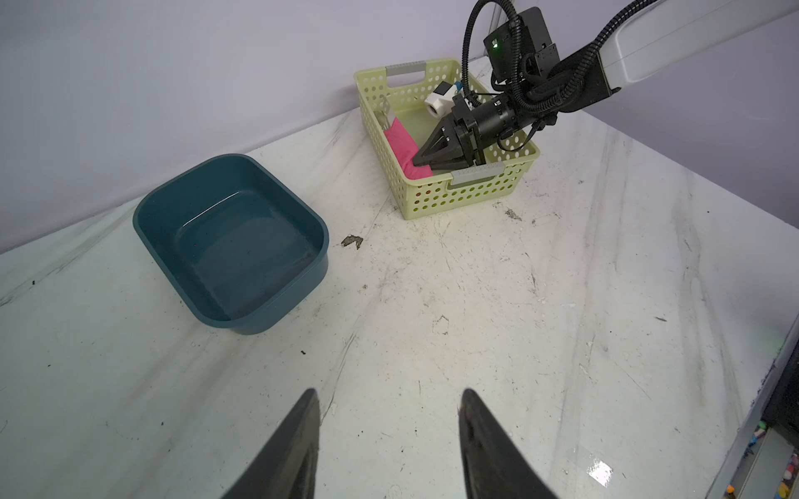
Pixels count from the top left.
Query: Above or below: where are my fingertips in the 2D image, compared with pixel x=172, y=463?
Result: Above.
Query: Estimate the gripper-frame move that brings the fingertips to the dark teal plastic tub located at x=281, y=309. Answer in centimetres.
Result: 12.3 cm left; 11.7 cm down; 19.8 cm forward.
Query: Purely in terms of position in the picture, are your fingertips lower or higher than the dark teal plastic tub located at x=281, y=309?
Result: Lower.
